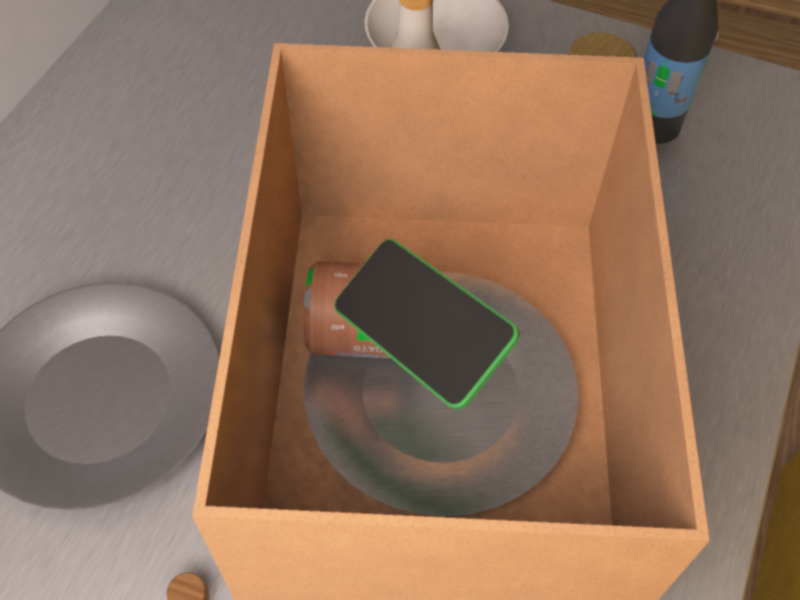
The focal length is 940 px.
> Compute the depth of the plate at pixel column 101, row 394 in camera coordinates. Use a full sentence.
The estimated depth of the plate at pixel column 101, row 394 from the camera is 83.1cm.
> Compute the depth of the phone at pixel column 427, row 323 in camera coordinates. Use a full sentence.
The estimated depth of the phone at pixel column 427, row 323 from the camera is 71.8cm.
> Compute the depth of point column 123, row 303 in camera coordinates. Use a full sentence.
The estimated depth of point column 123, row 303 from the camera is 86.9cm.
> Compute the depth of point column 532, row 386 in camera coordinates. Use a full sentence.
The estimated depth of point column 532, row 386 from the camera is 83.1cm.
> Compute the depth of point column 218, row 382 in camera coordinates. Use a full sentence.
The estimated depth of point column 218, row 382 from the camera is 59.5cm.
